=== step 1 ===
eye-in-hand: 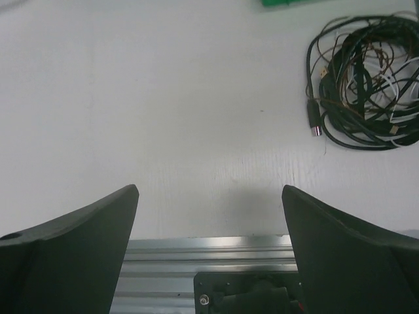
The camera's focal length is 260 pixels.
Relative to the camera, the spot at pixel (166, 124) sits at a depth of 432 millimetres.
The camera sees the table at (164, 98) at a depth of 439 millimetres.
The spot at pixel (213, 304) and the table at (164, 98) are 329 millimetres apart.
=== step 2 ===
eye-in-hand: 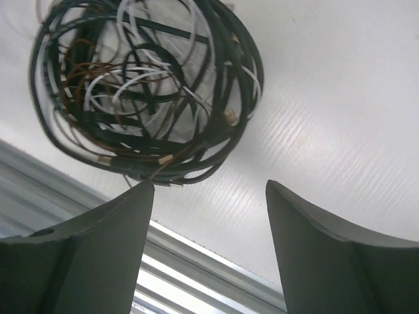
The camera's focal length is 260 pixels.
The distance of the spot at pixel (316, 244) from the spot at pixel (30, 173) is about 290 millimetres.
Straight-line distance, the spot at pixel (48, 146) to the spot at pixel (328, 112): 273 millimetres.
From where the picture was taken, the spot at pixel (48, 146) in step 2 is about 256 millimetres away.
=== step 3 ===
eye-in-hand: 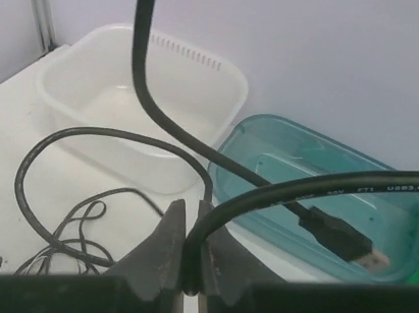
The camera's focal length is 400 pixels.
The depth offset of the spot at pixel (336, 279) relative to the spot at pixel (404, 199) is -99 millimetres.
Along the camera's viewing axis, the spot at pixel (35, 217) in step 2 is 275 millimetres out.
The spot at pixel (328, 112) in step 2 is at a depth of 236 millimetres.
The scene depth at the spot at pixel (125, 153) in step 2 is 216 millimetres.
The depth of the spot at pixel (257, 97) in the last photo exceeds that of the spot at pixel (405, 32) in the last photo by 211 millimetres.
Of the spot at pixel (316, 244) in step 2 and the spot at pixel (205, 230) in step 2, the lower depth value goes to the spot at pixel (316, 244) in step 2.
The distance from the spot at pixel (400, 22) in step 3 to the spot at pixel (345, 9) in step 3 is 81 millimetres.
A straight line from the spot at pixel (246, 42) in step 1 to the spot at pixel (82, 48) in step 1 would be 305 millimetres long.
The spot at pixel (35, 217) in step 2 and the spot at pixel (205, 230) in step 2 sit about 184 millimetres from each other.
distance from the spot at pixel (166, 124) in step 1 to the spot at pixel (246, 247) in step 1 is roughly 234 millimetres
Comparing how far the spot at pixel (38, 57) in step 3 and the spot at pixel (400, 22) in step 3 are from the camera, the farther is the spot at pixel (38, 57) in step 3.
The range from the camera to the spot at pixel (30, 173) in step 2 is 266 millimetres.
